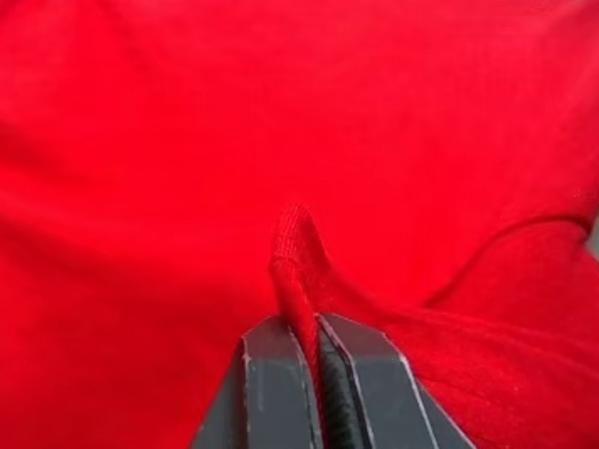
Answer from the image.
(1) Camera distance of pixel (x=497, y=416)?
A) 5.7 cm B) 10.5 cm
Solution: B) 10.5 cm
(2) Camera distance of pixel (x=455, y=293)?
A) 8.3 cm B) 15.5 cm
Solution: B) 15.5 cm
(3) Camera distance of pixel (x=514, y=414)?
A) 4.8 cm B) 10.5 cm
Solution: B) 10.5 cm
